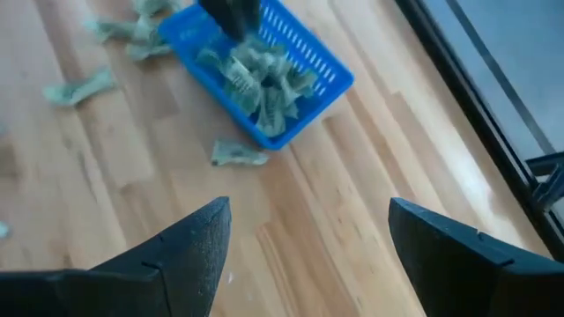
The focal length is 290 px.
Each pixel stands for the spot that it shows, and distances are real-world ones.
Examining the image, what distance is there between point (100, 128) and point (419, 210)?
0.945ft

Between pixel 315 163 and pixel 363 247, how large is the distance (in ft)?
0.327

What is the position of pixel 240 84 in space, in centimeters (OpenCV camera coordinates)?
(-4.6, -7.5, 28.3)

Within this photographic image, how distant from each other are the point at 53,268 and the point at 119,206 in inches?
2.67

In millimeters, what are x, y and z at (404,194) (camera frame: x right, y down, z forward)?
(131, 39, 318)

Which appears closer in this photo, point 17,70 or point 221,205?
point 221,205

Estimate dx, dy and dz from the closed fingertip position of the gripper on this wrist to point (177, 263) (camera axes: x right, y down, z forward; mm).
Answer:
(-35, 5, -45)

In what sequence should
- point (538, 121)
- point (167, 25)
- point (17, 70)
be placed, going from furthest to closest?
1. point (538, 121)
2. point (17, 70)
3. point (167, 25)

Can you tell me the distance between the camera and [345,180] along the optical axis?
308mm

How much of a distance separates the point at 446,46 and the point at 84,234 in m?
0.453

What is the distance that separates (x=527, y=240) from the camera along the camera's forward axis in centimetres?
33.5

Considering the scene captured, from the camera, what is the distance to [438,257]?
0.077 meters

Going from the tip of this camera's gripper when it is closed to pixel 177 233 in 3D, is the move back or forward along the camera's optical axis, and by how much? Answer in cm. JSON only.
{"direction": "back", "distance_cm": 3.4}

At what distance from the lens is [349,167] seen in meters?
0.313

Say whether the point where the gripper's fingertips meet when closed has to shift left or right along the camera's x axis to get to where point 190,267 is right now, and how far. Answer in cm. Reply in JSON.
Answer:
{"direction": "left", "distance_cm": 3.5}

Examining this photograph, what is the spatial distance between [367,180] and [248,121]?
5.74 inches

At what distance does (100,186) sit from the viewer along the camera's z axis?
0.258 meters

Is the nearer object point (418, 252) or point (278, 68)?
point (418, 252)

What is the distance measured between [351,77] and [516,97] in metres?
1.574

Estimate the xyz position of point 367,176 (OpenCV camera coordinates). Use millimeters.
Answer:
(89, 19, 314)

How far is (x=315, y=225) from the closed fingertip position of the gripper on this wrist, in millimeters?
187

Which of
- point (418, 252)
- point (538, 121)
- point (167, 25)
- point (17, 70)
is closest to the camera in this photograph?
point (418, 252)

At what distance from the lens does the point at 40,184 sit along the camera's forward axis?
0.248m

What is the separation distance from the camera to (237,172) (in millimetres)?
287

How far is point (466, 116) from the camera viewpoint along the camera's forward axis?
0.364 m

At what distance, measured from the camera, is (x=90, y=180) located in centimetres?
25.7

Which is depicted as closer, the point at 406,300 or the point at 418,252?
the point at 418,252
